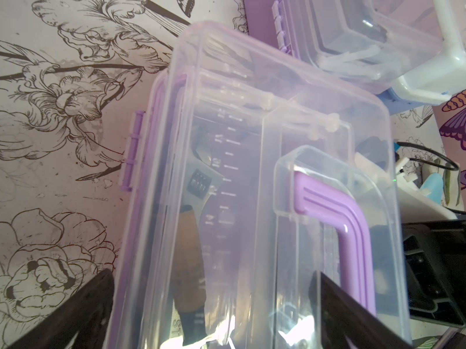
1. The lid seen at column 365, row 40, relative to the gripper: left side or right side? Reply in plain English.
The side of the gripper that the lid seen at column 365, row 40 is on is the right.
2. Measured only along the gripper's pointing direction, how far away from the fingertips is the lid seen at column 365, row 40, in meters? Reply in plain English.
Looking down the gripper's axis, the fingertips are behind the lid seen at column 365, row 40 by 0.136 meters.
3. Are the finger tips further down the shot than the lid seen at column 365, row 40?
Yes.
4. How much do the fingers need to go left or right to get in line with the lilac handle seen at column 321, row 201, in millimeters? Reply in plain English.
Taken left-right from the claw, the lilac handle seen at column 321, row 201 is located 60 millimeters right.
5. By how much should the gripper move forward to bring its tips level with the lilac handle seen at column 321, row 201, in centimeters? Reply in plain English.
The gripper's remaining advance to be level with the lilac handle seen at column 321, row 201 is 2.7 centimeters.
